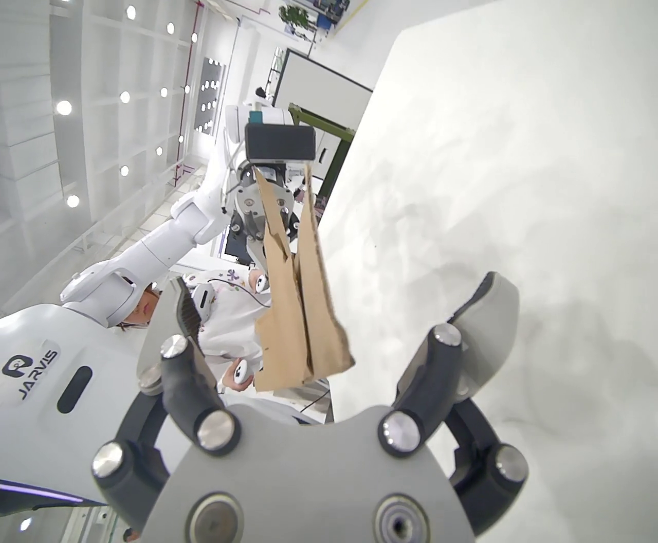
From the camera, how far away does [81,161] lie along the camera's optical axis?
395.4 cm

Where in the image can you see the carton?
(293,314)

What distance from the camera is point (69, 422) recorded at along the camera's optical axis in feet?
0.977

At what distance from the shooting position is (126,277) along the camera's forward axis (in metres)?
0.537

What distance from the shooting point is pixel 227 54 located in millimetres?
5522

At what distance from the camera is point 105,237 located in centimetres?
486.5

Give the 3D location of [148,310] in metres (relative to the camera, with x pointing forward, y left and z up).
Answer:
(0.825, 0.602, -0.183)

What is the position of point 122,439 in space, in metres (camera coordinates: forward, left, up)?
(0.063, 0.056, -0.051)

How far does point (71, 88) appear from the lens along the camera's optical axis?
136.69 inches

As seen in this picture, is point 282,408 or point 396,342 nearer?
point 396,342

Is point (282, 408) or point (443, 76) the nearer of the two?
point (443, 76)

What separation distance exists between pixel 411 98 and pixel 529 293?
0.365 meters

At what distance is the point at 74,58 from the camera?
329.1 centimetres

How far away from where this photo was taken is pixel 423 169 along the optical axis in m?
0.333

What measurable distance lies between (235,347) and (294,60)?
61.33 inches

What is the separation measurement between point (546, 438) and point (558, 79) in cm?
27.2

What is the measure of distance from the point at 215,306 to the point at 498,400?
3.124 ft

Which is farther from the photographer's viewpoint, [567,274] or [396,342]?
[396,342]
